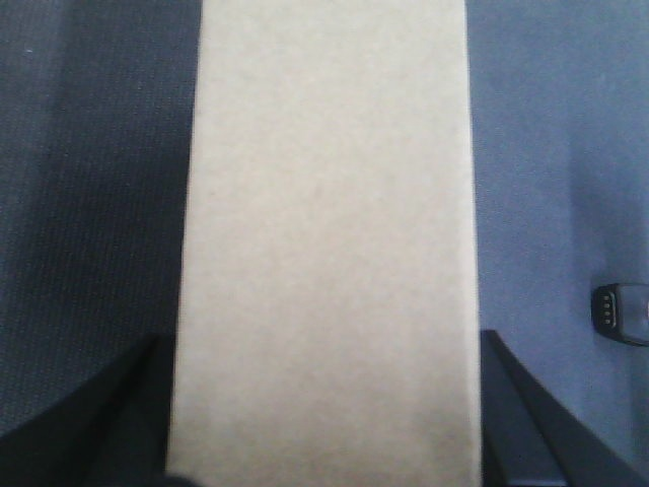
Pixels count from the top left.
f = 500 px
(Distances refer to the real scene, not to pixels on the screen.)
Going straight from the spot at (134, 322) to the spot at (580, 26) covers 14.0 in.
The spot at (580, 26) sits 14.3 in from the camera.
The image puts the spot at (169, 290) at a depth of 8.3 in.
